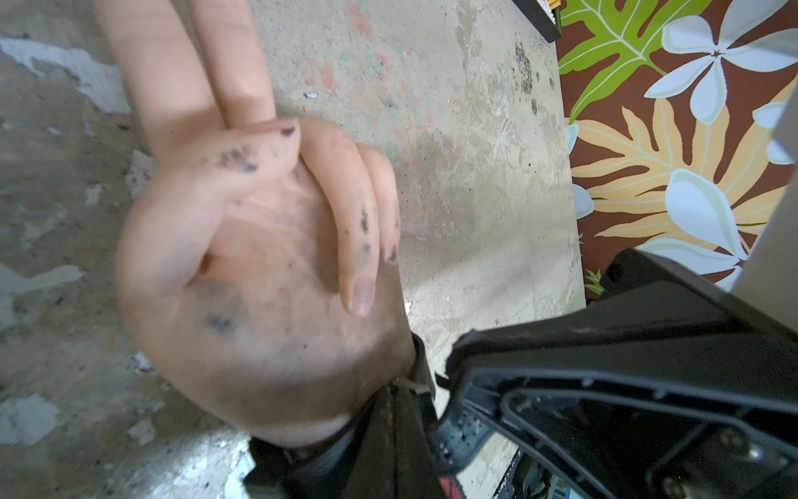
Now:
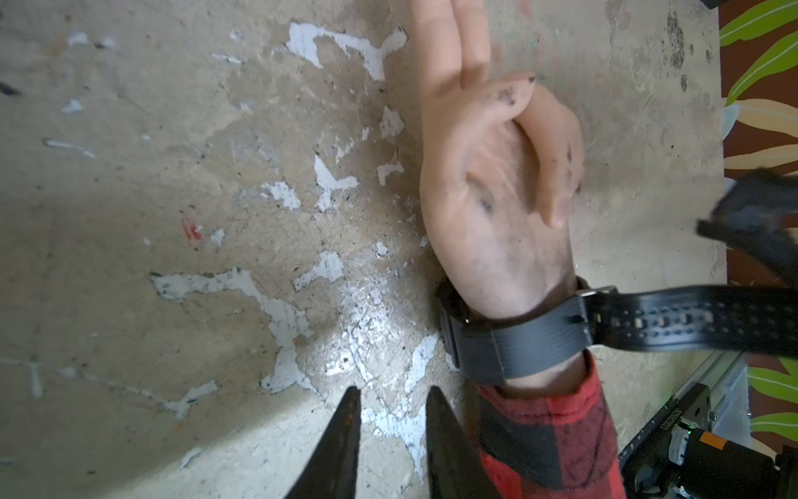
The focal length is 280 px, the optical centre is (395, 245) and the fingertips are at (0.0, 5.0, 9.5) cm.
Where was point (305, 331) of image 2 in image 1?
out of view
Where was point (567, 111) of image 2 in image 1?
[365, 162]
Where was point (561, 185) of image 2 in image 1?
[357, 263]
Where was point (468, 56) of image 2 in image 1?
[225, 87]
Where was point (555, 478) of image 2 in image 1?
out of view
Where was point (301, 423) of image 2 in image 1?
out of view
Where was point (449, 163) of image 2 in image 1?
[135, 273]
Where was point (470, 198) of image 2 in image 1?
[184, 321]
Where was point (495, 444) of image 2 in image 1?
out of view
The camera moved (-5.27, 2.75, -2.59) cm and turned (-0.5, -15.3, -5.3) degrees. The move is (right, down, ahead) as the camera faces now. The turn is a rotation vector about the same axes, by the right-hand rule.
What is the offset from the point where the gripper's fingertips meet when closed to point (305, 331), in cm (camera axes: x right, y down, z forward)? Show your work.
In image 1: out of view, so can't triangulate
Estimated depth ~ 12.4 cm
Right of the camera ~ -4.0 cm
Down from the camera ~ 3.6 cm
From the fingertips = (right, down, depth) - fingertips = (-4.0, 3.6, 12.4) - (0.0, 5.0, 9.5) = (-4.0, -1.4, 2.9) cm
Would the fingertips close on that exact spot? no
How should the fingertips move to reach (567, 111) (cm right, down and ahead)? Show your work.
In image 1: (365, 162)
Lens distortion: small
Without the rotation = (365, 162) rotated by (0.5, 15.3, 5.3) degrees = (448, 159)
Disparity in x = 448 - 567 = -119 px
Pixels from centre = 448 - 395 = 53 px
Depth = (focal length * move right - pixels from centre * move ahead) / disparity = (280 * (-5.27) - 53 * (-2.59)) / (-119) = (-1475.6 - (-137.27)) / (-119) = -1338.33 / (-119) = 11.2 cm
Right of the camera ~ 6.8 cm
Down from the camera ~ -5.1 cm
From the fingertips = (right, down, depth) - fingertips = (6.8, -5.1, 11.2) - (0.0, 5.0, 9.5) = (6.8, -10.1, 1.7) cm
Would the fingertips close on that exact spot? no
